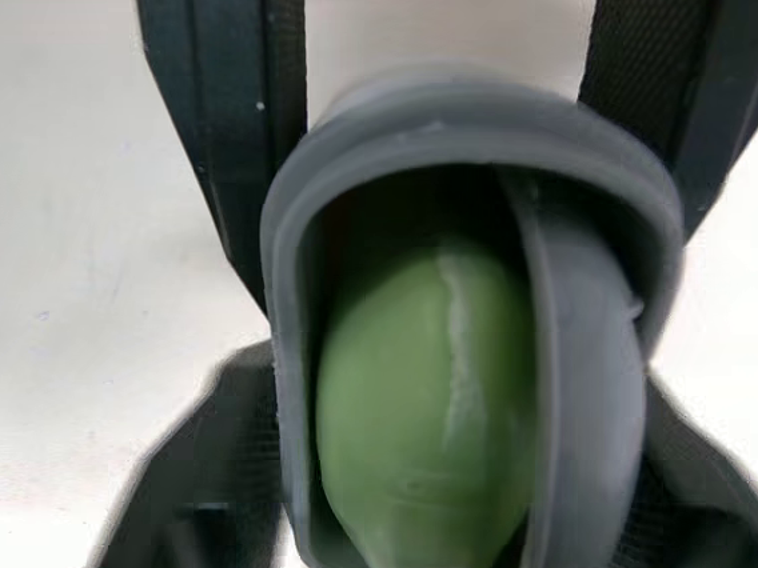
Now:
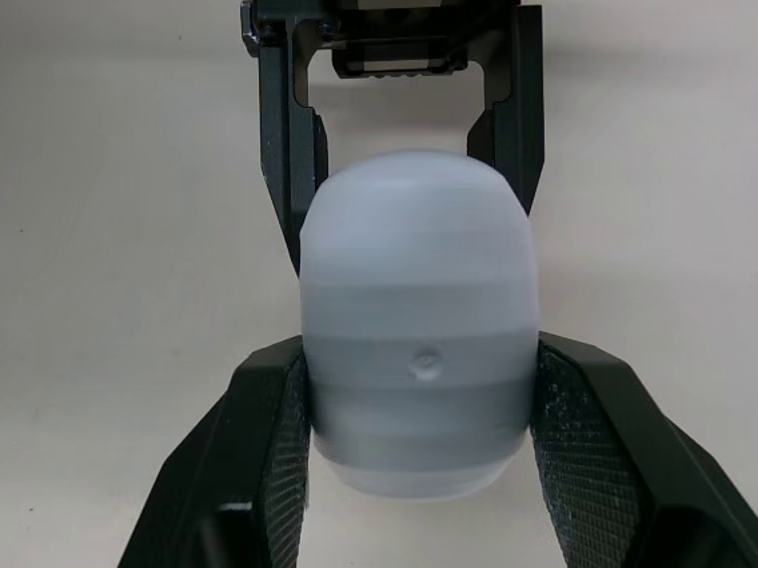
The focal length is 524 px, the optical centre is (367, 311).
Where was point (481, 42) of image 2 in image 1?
out of view
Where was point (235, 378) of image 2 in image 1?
on the gripper
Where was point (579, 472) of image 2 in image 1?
on the gripper
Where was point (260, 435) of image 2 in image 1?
on the gripper
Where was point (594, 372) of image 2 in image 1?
on the gripper
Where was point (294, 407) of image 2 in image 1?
on the gripper
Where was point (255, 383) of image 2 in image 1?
on the gripper
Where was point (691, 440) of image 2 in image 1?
on the gripper
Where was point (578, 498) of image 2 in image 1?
on the gripper
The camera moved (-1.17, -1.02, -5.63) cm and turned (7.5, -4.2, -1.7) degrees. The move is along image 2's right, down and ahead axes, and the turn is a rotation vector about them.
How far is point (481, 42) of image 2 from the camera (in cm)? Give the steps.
In image 1: out of view, so can't triangulate
Depth by eye ≈ 13.3 cm
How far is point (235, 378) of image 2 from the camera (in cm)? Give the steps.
In image 1: it moves with the camera, so can't triangulate
Depth by eye ≈ 7.5 cm
